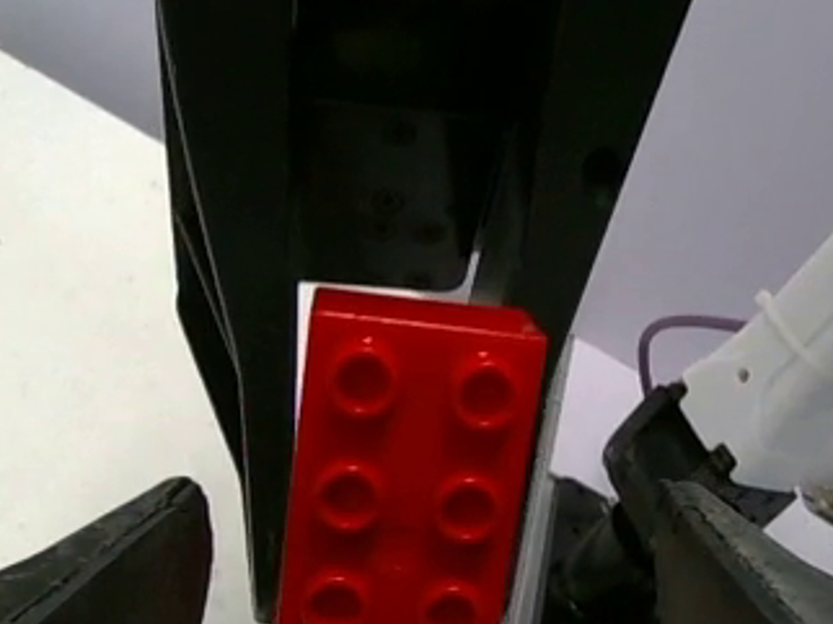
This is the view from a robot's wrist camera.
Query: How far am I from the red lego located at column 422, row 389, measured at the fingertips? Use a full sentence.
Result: The straight-line distance between the gripper tips and the red lego located at column 422, row 389 is 2.2 cm.
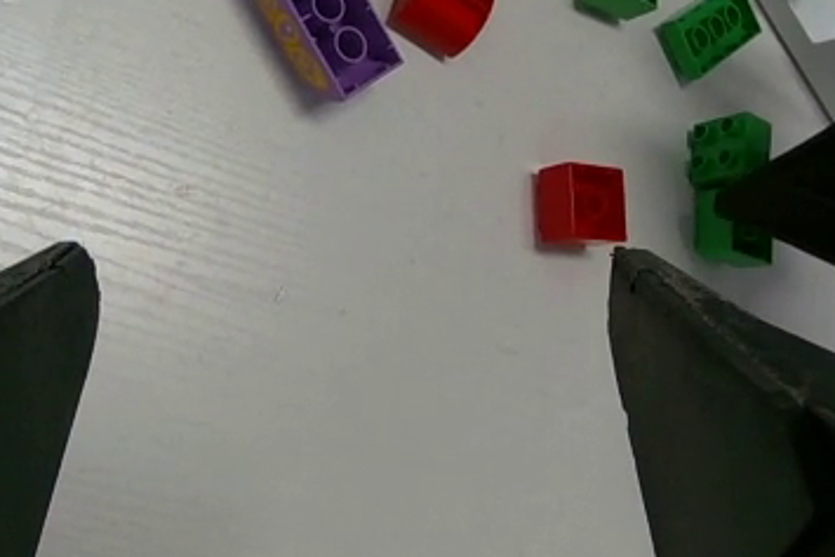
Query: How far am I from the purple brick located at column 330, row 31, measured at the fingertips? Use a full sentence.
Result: The straight-line distance between the gripper tips and the purple brick located at column 330, row 31 is 19.4 cm.
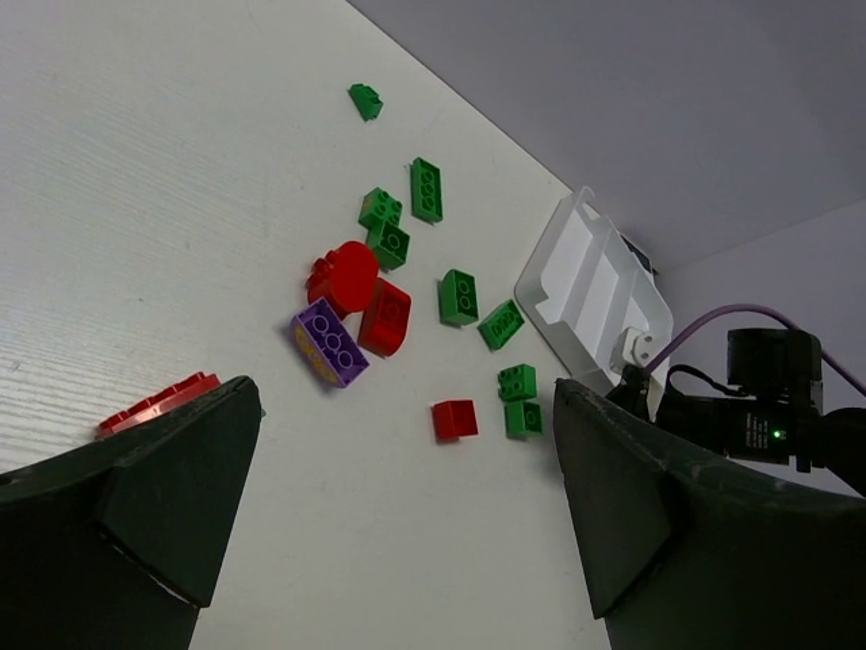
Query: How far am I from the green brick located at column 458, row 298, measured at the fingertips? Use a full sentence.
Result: The straight-line distance between the gripper tips and the green brick located at column 458, row 298 is 37.2 cm.
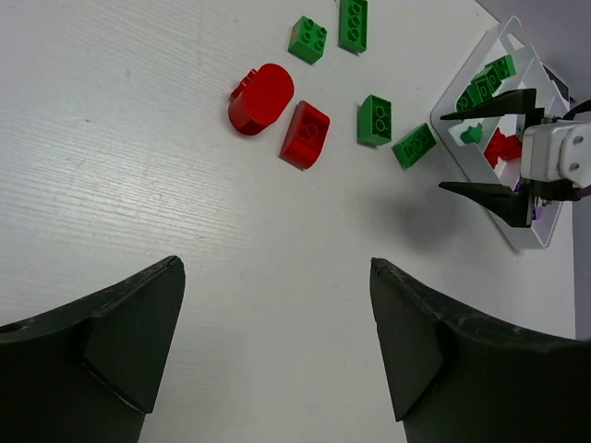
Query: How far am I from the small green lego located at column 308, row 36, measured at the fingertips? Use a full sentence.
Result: The straight-line distance between the gripper tips and the small green lego located at column 308, row 36 is 29.5 cm.
